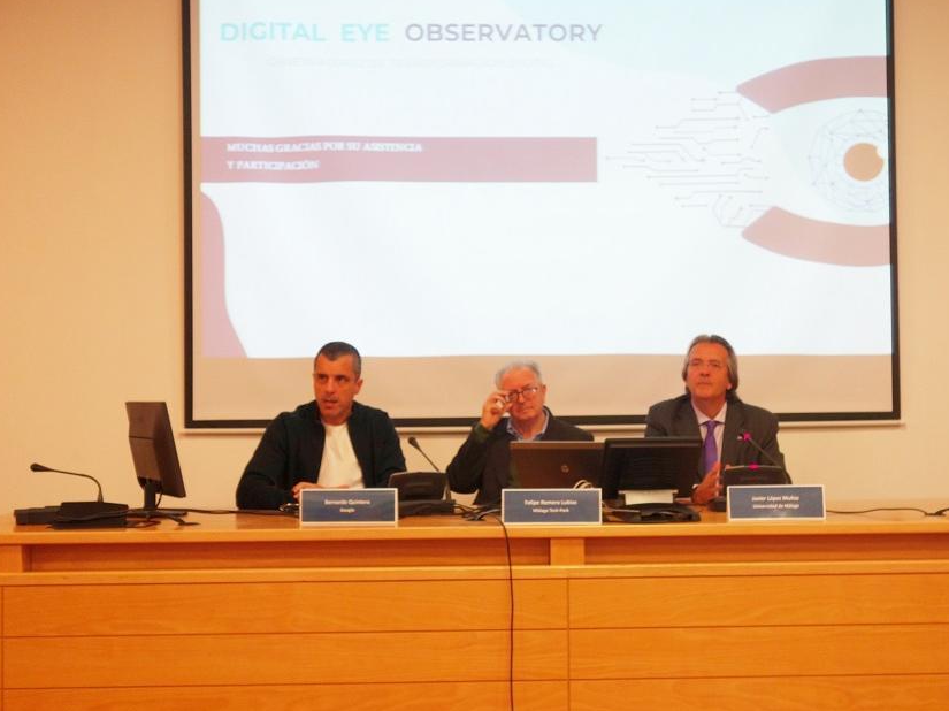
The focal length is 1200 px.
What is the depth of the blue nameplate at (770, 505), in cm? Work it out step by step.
Opposite edges: (726, 503), (825, 502)
Real span ~ 24.5 cm
Apparent span = sqrt((825 - 726)**2 + (503 - 502)**2) = 99 px
Distance from the camera = focal length * real span / apparent span = 1200 * 24.5 / 99 = 297.0 cm
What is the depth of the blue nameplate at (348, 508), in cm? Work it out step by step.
Opposite edges: (298, 506), (398, 506)
Real span ~ 24.5 cm
Apparent span = 398 - 298 = 100 px
Distance from the camera = focal length * real span / apparent span = 1200 * 24.5 / 100 = 294.0 cm
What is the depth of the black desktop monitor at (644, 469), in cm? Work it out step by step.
Opposite edges: (601, 471), (700, 468)
Real span ~ 26.2 cm
Apparent span = sqrt((700 - 601)**2 + (471 - 468)**2) = 99 px
Distance from the camera = focal length * real span / apparent span = 1200 * 26.2 / 99 = 317.6 cm
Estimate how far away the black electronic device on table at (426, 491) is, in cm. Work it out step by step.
Opposite edges: (389, 485), (448, 485)
Real span ~ 16.3 cm
Apparent span = 448 - 389 = 59 px
Distance from the camera = focal length * real span / apparent span = 1200 * 16.3 / 59 = 331.5 cm
